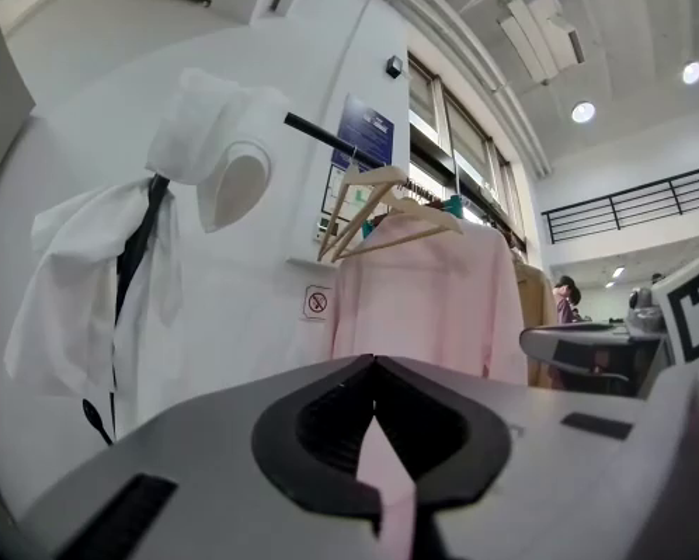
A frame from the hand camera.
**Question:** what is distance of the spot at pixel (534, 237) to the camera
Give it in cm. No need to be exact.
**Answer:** 309

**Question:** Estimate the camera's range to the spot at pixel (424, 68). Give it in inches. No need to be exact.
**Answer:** 85

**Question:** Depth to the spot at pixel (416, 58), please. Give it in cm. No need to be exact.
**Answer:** 204

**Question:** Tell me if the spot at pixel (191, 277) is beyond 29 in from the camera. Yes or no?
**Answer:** No.

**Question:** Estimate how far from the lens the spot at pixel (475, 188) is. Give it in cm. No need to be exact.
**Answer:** 204

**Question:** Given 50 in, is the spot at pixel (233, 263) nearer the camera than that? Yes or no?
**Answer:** Yes.

